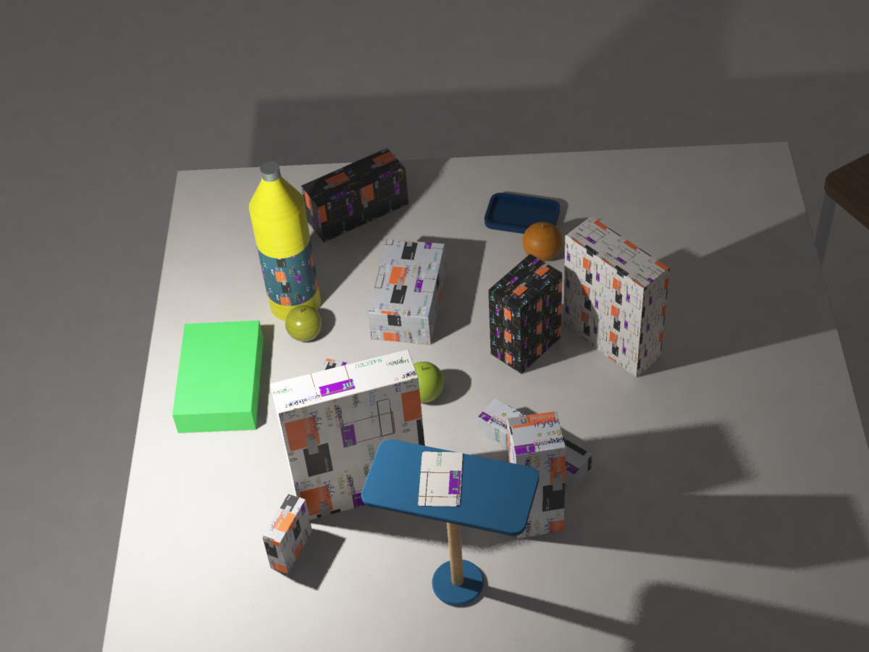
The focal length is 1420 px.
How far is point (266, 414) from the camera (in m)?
2.275
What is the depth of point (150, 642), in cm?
201.5
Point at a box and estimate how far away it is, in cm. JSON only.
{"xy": [614, 295], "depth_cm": 219.6}
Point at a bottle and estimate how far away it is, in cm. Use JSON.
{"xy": [283, 243], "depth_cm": 226.1}
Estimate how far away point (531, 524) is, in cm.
207.4
